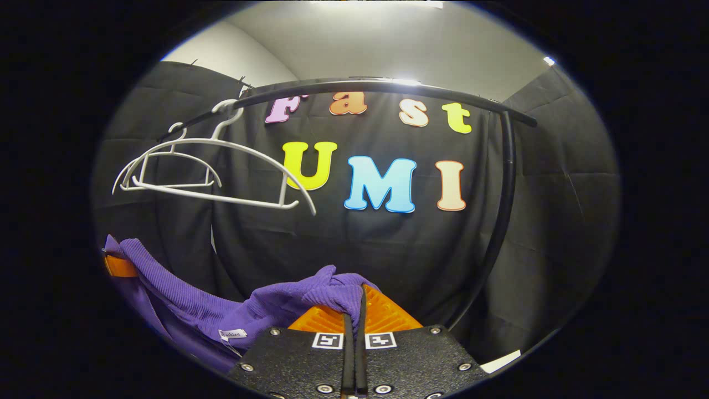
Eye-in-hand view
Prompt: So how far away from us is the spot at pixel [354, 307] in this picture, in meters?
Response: That's 0.098m.

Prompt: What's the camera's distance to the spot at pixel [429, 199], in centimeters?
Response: I'd estimate 95.7cm.

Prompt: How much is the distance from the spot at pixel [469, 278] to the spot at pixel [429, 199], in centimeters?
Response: About 60.3cm apart.

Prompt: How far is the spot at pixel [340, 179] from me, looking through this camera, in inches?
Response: Somewhere near 40.0in.

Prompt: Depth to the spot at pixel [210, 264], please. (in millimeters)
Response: It's about 846mm away.

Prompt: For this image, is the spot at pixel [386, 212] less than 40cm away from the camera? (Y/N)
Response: N

